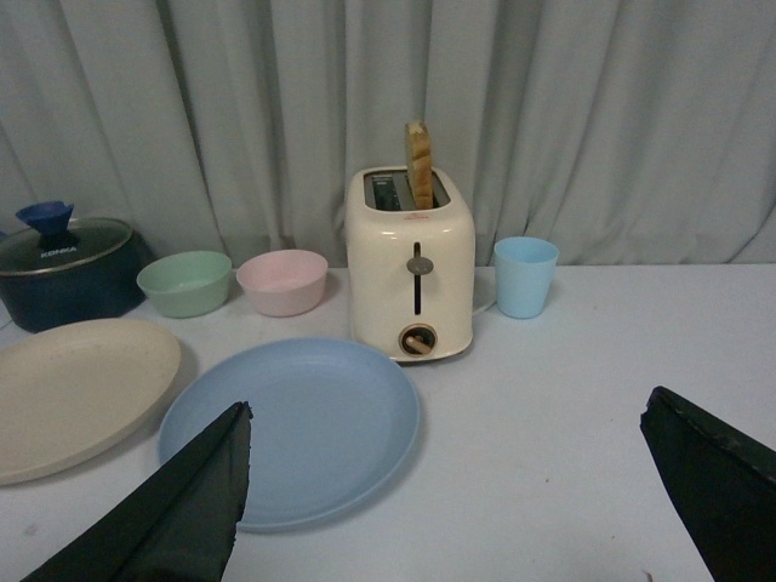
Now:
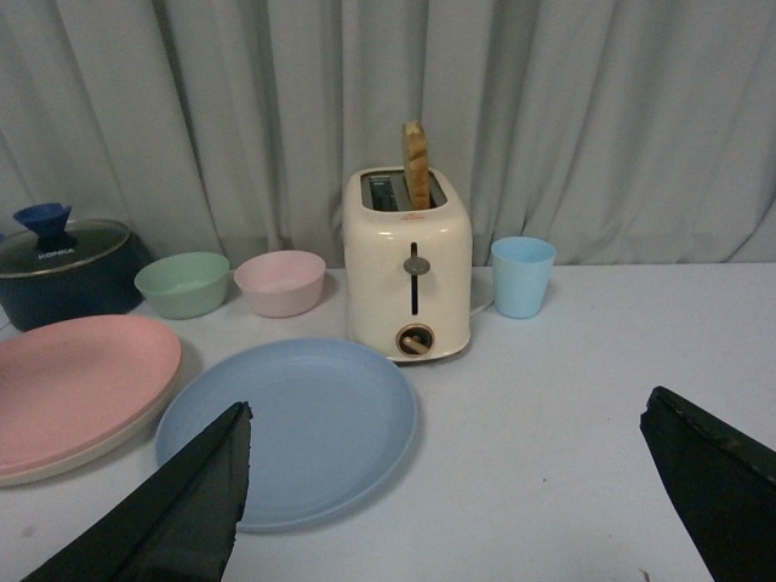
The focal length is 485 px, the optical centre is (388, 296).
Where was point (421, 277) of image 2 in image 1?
[424, 276]
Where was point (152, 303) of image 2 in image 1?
[153, 302]
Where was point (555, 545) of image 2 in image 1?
[558, 546]
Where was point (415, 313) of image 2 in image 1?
[418, 313]
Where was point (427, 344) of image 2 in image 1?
[430, 344]
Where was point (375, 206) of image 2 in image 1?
[378, 206]
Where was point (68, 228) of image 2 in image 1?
[70, 226]
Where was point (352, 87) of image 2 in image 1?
[355, 87]
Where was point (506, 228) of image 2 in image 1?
[508, 228]
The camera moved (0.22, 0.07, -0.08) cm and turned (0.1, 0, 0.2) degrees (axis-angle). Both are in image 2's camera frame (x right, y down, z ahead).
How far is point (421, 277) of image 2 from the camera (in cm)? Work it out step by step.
Same point in image 1: (424, 276)
Lens distortion: small
Without the rotation = (424, 276) rotated by (-0.1, 0, -0.2) degrees = (424, 277)
Shift in x = 424 - 421 = 3 px, too small to triangulate
Depth: about 46.5 cm
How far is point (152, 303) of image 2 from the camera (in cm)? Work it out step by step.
Same point in image 1: (153, 302)
Lens distortion: small
Without the rotation = (153, 302) rotated by (-0.1, 0, -0.2) degrees = (153, 304)
Shift in x = 153 - 152 = 1 px, too small to triangulate
Depth: about 60.5 cm
